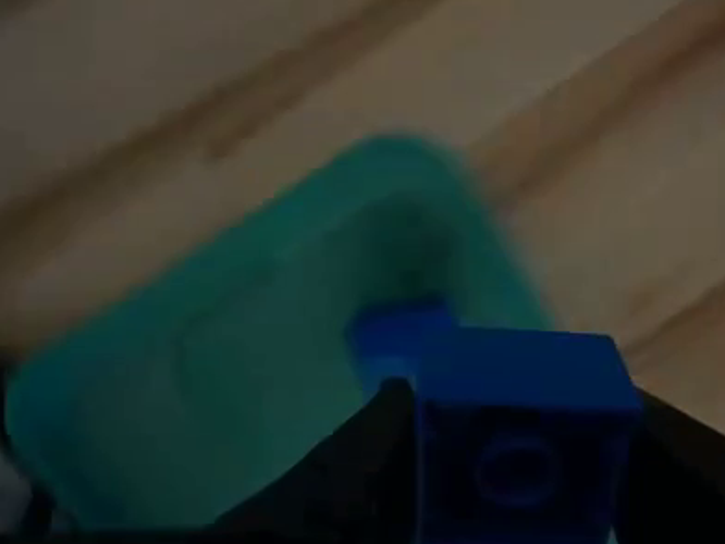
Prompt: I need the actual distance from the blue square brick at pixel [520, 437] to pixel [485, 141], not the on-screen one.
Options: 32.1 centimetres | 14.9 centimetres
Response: 14.9 centimetres

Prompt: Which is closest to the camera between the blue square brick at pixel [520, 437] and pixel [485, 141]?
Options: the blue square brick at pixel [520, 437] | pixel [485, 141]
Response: the blue square brick at pixel [520, 437]

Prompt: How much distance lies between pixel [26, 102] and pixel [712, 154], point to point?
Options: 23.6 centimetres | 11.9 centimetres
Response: 23.6 centimetres

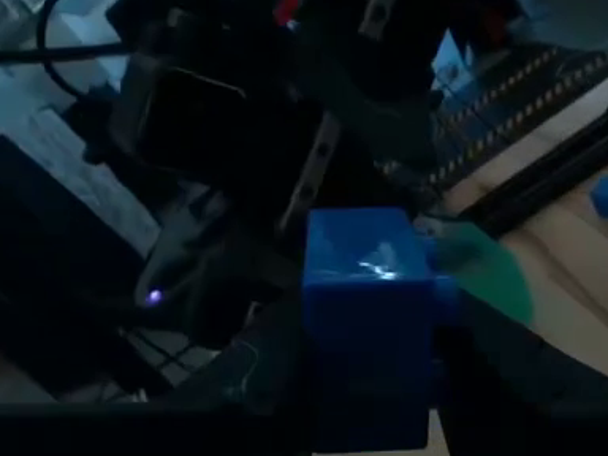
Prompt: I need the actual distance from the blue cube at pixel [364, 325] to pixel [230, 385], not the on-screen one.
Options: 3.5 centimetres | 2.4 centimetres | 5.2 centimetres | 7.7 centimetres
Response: 2.4 centimetres

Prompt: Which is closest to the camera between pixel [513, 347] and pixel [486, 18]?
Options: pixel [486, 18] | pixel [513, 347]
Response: pixel [513, 347]

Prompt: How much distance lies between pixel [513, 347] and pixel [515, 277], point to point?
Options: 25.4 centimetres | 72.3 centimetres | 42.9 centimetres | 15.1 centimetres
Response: 42.9 centimetres

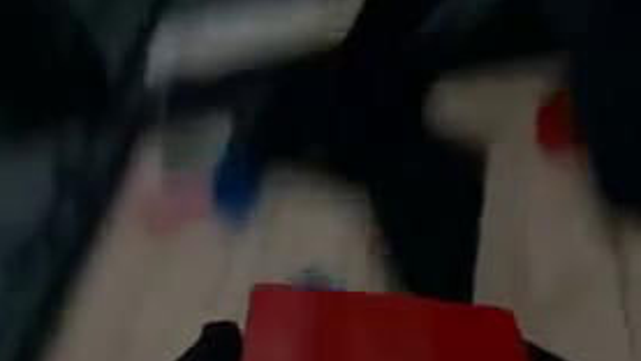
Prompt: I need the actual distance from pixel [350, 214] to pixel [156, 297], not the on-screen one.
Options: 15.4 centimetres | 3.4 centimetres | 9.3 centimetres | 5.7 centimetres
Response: 15.4 centimetres

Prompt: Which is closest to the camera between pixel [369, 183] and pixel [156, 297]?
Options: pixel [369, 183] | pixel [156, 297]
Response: pixel [369, 183]

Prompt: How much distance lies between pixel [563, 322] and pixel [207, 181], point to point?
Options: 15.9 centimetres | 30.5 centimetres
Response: 30.5 centimetres

